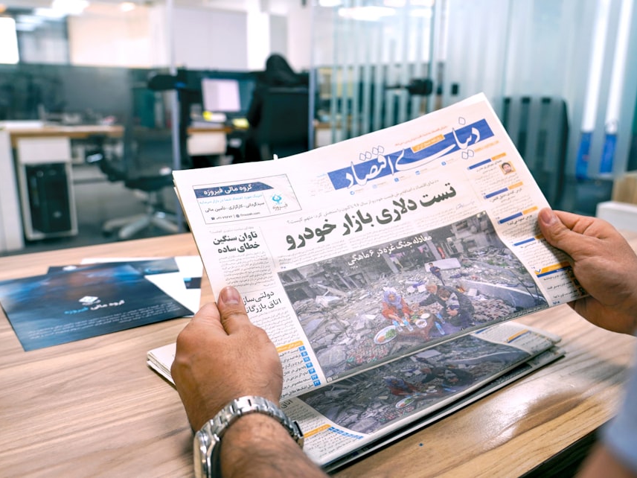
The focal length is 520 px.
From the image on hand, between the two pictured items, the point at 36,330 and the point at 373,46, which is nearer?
the point at 36,330

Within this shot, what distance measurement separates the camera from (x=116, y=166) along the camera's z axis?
3624mm

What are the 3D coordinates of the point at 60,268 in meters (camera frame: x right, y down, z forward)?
(-0.43, 0.05, 0.87)

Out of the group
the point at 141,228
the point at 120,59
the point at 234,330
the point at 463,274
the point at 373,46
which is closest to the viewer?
the point at 234,330

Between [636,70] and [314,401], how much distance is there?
188 cm

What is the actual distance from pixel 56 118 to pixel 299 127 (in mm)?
1901

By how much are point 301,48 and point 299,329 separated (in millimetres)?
7560

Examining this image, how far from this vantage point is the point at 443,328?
51 centimetres

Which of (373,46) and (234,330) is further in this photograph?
(373,46)

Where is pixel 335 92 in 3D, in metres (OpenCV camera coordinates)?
(0.12, -0.97, 3.43)

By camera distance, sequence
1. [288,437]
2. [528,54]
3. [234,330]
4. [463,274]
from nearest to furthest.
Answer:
[288,437] < [234,330] < [463,274] < [528,54]

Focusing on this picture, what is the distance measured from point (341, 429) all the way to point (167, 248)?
0.64m

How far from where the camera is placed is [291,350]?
0.46 metres

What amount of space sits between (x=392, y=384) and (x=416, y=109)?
2639 mm

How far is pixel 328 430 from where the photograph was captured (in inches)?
17.1

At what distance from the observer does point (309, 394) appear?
1.63 ft

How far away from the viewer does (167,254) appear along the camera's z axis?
0.95 metres

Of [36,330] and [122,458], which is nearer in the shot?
[122,458]

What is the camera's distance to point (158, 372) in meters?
0.55

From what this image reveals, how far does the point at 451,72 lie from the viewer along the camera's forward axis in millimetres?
2715

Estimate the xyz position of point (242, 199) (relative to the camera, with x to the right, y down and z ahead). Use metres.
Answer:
(-0.08, -0.04, 0.52)

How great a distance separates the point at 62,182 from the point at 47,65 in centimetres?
93

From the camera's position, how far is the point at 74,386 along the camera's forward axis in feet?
1.71
